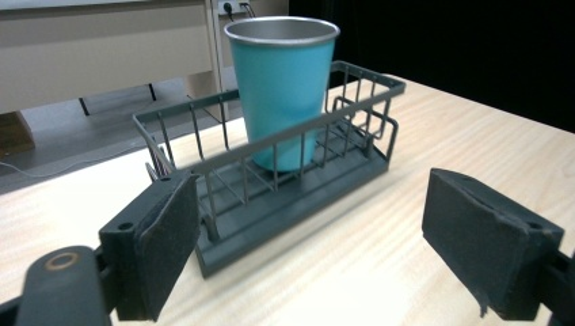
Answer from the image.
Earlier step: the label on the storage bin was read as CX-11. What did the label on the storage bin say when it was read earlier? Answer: The label on the storage bin said CX-11.
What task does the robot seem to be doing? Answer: It seems to be handling a cup and a wire basket, either placing the cup in the basket or taking it out.
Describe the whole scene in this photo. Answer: A teal cup with a silver rim stands in a dark wire basket on a light wood-grain tabletop. Two dark gripper fingers reach in from the left and right sides of the view. Behind the table are a grey floor, a pale panel or desk, a wall outlet with a plug in it, and a dark area on the right.
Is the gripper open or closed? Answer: The gripper is open, with a wide gap between its two fingers.
So how far away from us is the spot at pixel (16, 154) in this picture? Answer: 60in
